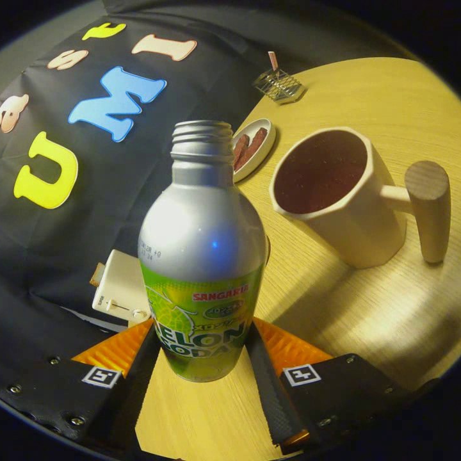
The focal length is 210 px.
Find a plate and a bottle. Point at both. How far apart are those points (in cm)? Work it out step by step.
Plate: pixel (261, 123), depth ≈ 40.4 cm
Bottle: pixel (201, 242), depth ≈ 7.7 cm
Gap across the image ≈ 33.5 cm
Depth gap = 40.4 - 7.7 = 32.7 cm
Distance = sqrt(gap across the image^2 + depth gap^2) = sqrt(33.5^2 + 32.7^2) = 46.8 cm
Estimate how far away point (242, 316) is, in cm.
9.9
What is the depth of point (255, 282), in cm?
9.3
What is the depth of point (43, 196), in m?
0.59
